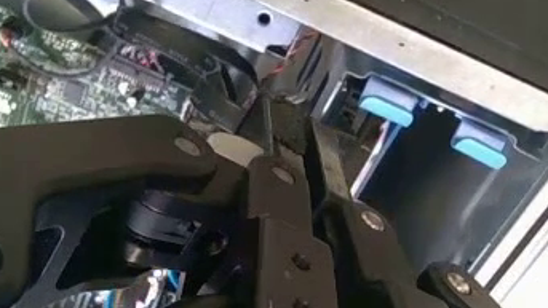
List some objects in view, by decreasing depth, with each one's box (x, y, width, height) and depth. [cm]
- blue plastic latch: [452, 120, 56, 51], 18.8 cm
- blue plastic latch: [359, 77, 60, 51], 18.6 cm

